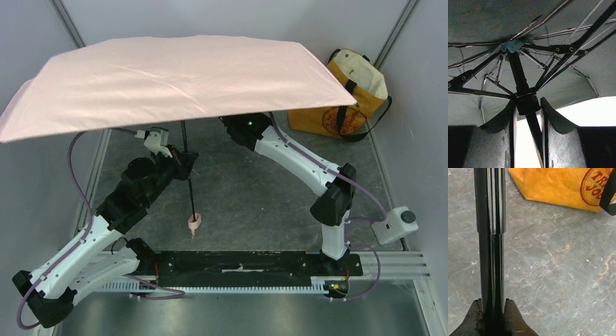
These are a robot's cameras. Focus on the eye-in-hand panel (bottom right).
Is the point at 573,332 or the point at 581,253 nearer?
the point at 573,332

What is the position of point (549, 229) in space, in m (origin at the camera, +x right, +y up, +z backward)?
(0.039, 0.051, -0.661)

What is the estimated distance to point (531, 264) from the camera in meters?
0.576

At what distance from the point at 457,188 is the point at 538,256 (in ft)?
0.735

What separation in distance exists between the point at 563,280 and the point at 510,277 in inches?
4.99

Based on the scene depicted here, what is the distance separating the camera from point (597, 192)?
70.2 cm

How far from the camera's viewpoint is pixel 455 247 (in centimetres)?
50.5

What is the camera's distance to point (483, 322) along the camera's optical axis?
10.8 centimetres

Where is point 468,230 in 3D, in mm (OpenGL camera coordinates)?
(-124, 43, -543)

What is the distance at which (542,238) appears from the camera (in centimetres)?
63.4

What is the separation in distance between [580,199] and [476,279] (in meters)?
0.358

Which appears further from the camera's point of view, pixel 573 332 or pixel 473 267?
pixel 573 332

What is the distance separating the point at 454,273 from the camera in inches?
18.73

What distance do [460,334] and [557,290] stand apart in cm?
48.8

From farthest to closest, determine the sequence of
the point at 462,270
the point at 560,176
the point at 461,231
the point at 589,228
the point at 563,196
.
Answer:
the point at 589,228, the point at 563,196, the point at 560,176, the point at 461,231, the point at 462,270

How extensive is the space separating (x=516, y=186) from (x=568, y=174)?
4.87 inches

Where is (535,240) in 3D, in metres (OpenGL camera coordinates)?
(0.006, 0.023, -0.619)

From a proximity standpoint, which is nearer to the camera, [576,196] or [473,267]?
[473,267]

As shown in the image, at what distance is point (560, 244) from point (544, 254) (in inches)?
2.43

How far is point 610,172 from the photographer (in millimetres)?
655

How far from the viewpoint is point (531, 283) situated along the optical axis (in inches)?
21.60

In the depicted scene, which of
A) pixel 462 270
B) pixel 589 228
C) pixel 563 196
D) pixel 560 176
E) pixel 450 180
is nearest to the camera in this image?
pixel 462 270

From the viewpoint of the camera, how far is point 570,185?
67.3cm
